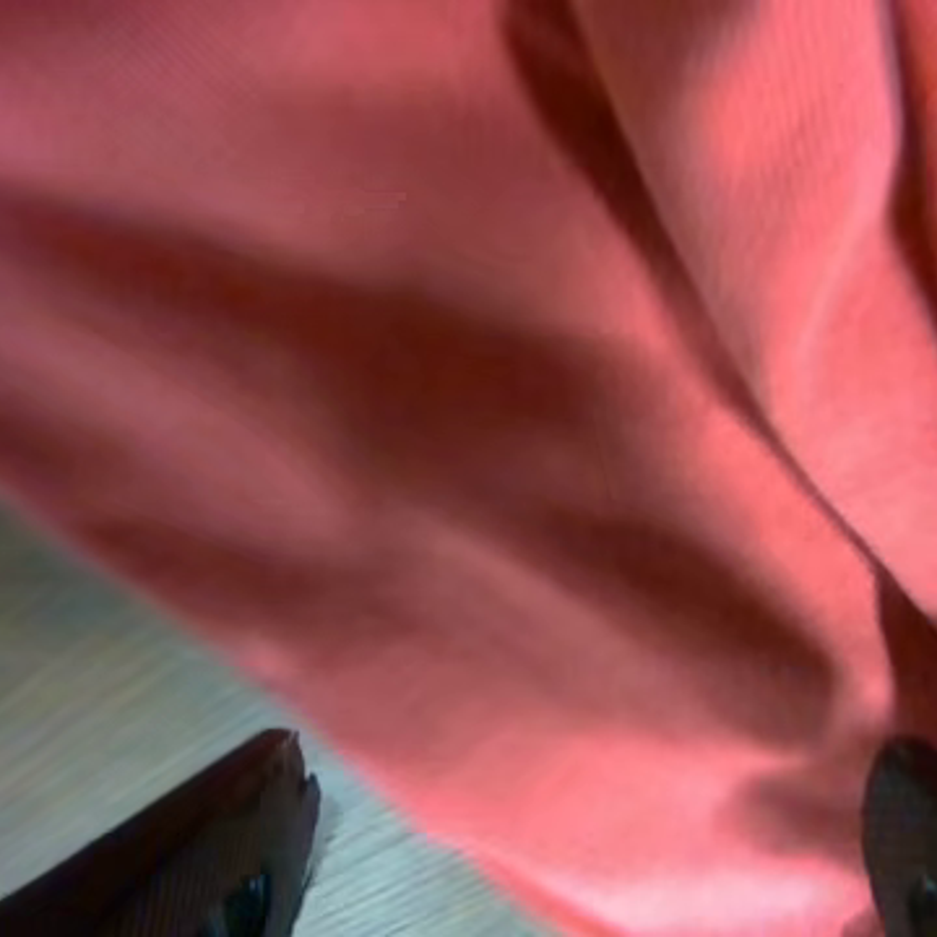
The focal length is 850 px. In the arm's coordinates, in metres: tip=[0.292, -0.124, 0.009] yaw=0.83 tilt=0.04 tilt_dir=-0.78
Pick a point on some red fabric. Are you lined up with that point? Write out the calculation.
Red fabric: at (532, 339)
Spot straight below the gripper: (585, 662)
Error right in the picture ≈ -0.007 m
Error up in the picture ≈ 0.044 m
Picture right, in the arm's axes = (cos(yaw), sin(yaw)) = (cos(0.83), sin(0.83)) = (0.675, 0.738)
Picture up, in the arm's axes = (-sin(yaw), cos(yaw)) = (-0.738, 0.675)
Move = error right × picture right + error up × picture up = -0.007 × (0.675, 0.738) + 0.044 × (-0.738, 0.675) = (-0.037, 0.025) m
New position = tip + move = (0.292, -0.124) + (-0.037, 0.025) = (0.255, -0.099) m
Distance to move = √((-0.037)² + 0.025²) = 0.045 m
Lined up (within 0.02 m)? 0.045 ≥ 0.02, so no
